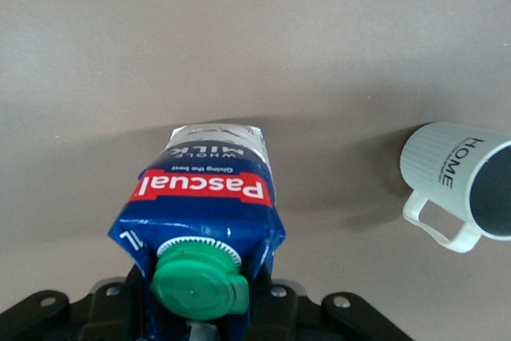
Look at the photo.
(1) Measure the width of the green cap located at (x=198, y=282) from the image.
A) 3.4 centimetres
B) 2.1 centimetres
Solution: A)
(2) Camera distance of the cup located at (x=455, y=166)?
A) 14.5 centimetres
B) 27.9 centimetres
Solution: B)
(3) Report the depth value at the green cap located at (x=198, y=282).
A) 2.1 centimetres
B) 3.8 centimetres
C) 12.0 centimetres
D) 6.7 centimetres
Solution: C)
